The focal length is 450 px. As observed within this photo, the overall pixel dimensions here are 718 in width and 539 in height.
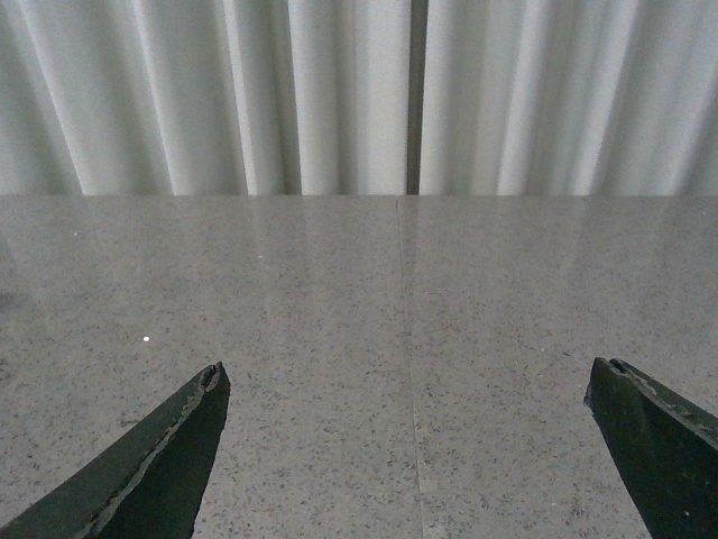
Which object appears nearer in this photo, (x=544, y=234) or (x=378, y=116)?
(x=544, y=234)

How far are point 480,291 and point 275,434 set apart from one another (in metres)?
0.240

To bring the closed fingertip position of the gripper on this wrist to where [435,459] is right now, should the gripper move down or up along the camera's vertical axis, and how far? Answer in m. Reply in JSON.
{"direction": "down", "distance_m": 0.090}

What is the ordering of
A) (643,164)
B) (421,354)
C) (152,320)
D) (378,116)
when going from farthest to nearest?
(643,164), (378,116), (152,320), (421,354)

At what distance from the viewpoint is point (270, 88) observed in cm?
62.5

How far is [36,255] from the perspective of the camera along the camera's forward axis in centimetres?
50.6

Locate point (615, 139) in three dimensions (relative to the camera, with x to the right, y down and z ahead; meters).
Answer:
(0.372, -0.197, 0.645)

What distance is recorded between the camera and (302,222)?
1.898 ft

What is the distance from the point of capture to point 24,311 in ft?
1.343

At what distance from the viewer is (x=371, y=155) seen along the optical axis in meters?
0.645

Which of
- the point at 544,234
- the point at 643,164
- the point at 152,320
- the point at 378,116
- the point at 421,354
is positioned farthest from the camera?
the point at 643,164

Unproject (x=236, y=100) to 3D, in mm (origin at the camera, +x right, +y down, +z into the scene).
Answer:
(-172, -243, 619)

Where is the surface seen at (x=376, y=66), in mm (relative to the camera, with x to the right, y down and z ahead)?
(22, -272, 581)

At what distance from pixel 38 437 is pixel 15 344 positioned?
4.80 inches

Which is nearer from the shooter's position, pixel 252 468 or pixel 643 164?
pixel 252 468

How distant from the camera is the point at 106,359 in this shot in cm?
35.0

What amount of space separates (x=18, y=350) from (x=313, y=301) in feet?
0.804

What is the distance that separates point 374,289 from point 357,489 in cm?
21.4

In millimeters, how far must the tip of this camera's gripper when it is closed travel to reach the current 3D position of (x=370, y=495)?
181

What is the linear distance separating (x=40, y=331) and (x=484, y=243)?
45.1 cm

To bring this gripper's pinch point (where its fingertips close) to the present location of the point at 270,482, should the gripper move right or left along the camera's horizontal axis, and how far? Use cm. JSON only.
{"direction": "left", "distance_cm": 5.9}

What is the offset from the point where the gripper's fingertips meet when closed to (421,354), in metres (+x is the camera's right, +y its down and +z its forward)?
(0.041, 0.040, 0.252)

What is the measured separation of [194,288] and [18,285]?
183 millimetres

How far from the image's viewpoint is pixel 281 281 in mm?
452

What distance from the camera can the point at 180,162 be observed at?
654mm

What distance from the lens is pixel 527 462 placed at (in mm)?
267

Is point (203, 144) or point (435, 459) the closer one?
point (435, 459)
